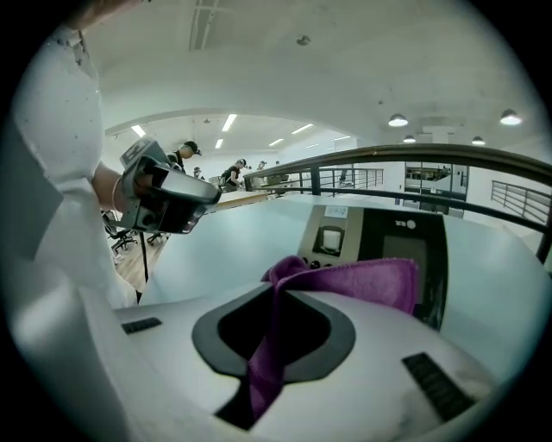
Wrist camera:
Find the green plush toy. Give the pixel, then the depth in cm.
There isn't a green plush toy in this view.
